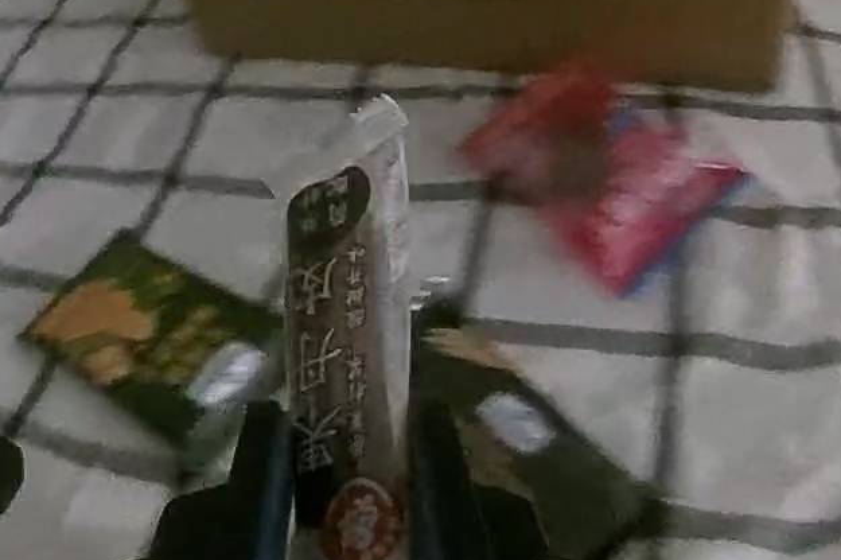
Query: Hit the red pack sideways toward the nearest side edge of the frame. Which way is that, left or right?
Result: right
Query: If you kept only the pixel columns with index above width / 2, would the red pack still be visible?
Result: yes
